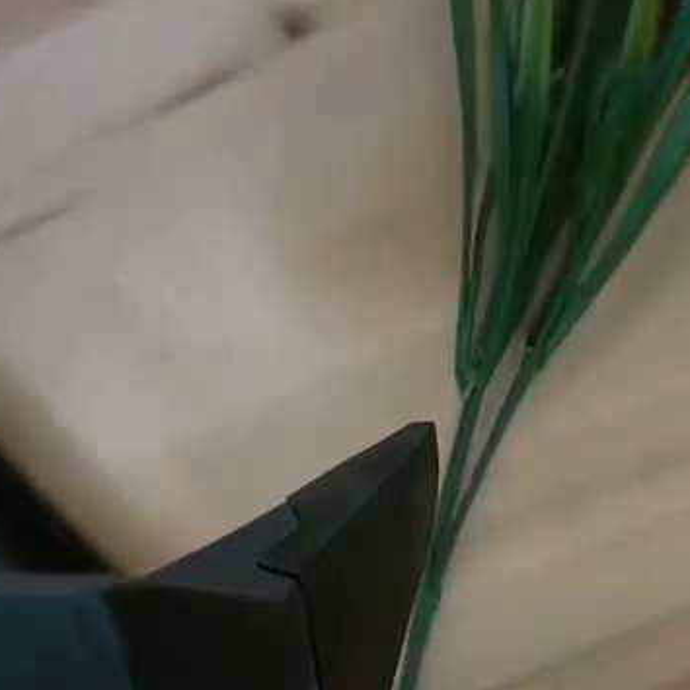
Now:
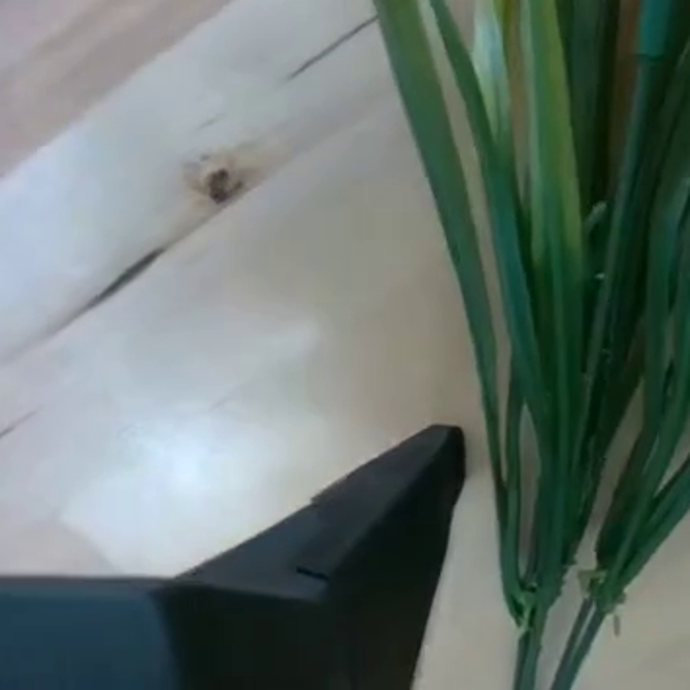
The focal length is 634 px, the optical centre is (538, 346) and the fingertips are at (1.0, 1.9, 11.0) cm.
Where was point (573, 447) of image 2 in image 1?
[521, 249]
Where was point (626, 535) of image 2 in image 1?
[550, 315]
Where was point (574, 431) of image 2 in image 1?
[523, 237]
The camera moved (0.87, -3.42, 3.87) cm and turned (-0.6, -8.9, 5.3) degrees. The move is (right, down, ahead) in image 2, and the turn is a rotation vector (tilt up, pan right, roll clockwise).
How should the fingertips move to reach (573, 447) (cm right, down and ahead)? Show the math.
Match in image 1: (521, 249)
Lens distortion: small
Corrected for the turn = (521, 249) rotated by (0.6, 8.9, -5.3) degrees = (611, 239)
Shift in y = 239 - 447 = -208 px
Pixels from centre = 239 - 346 = -107 px
Depth = (focal length * move down - pixels from centre * move ahead) / shift = (634 * (-3.42) - (-107) * 3.87) / (-208) = (-2168.28 - (-414.09)) / (-208) = -1754.19 / (-208) = 8.4 cm
Right of the camera = (x - centre x) * depth / focal length = (573 - 538) * 8.4 / 634 = 0.5 cm
Down from the camera = (y - centre y) * depth / focal length = (447 - 346) * 8.4 / 634 = 1.3 cm
Offset = (right, down, depth) - fingertips = (0.5, 1.3, 8.4) - (1.0, 1.9, 11.0) = (-0.5, -0.6, -2.6) cm
Between the fingers? maybe
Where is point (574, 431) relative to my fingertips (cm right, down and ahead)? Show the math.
Match in image 1: (523, 237)
Lens distortion: small
Corrected for the turn = (523, 237) rotated by (0.6, 8.9, -5.3) degrees = (611, 227)
Shift in y = 227 - 431 = -204 px
Pixels from centre = 227 - 346 = -119 px
Depth = (focal length * move down - pixels from centre * move ahead) / shift = (634 * (-3.42) - (-119) * 3.87) / (-204) = (-2168.28 - (-460.53)) / (-204) = -1707.75 / (-204) = 8.4 cm
Right of the camera = (x - centre x) * depth / focal length = (574 - 538) * 8.4 / 634 = 0.5 cm
Down from the camera = (y - centre y) * depth / focal length = (431 - 346) * 8.4 / 634 = 1.1 cm
Offset = (right, down, depth) - fingertips = (0.5, 1.1, 8.4) - (1.0, 1.9, 11.0) = (-0.5, -0.8, -2.6) cm
Between the fingers? maybe
